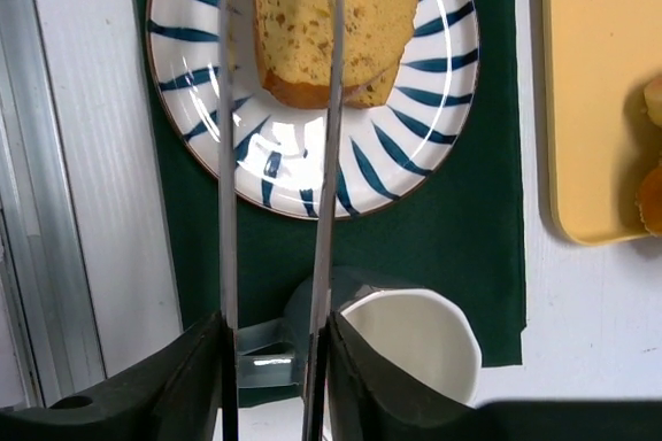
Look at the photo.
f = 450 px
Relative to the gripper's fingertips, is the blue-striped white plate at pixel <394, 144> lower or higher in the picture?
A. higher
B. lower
A
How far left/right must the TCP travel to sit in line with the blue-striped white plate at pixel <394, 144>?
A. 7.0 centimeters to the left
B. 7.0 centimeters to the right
B
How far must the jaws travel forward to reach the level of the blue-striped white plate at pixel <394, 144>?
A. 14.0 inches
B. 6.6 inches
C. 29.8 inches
B
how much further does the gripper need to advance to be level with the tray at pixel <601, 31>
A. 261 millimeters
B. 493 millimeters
A
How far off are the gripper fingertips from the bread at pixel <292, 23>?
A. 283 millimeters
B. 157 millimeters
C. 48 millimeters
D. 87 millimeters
B
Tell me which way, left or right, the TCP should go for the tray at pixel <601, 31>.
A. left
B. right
B
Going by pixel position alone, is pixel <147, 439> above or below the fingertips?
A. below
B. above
A
